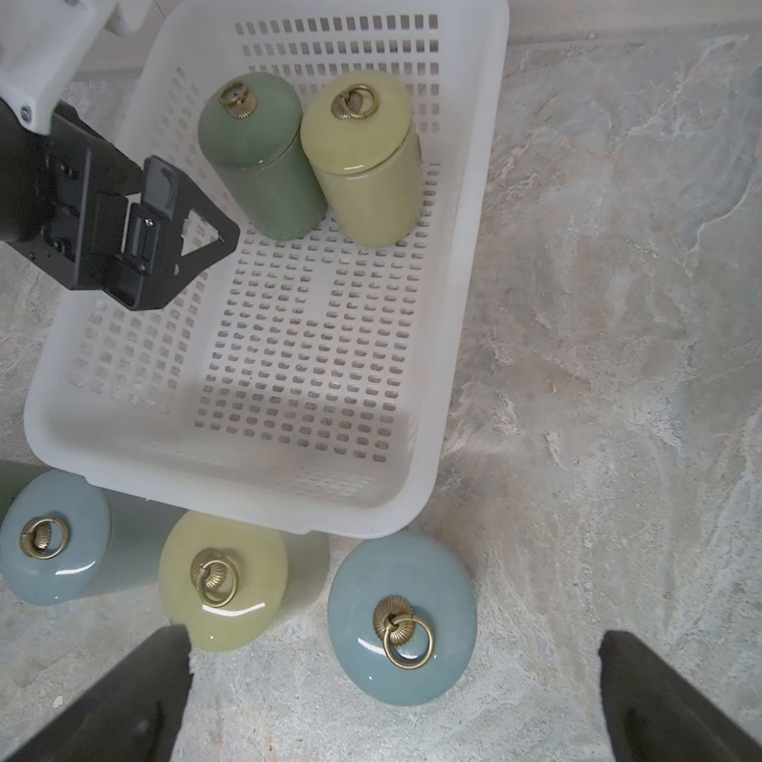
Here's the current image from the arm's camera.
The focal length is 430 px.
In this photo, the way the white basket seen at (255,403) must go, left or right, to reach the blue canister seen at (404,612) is right.
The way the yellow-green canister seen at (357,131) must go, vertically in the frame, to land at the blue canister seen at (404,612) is down.
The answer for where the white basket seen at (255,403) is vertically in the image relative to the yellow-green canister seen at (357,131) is down.
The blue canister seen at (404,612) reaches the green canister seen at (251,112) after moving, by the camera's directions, 10.7 cm left, 29.2 cm up and 9.1 cm forward.
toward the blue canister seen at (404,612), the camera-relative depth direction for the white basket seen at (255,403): closer
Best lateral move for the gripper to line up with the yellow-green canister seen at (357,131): left.
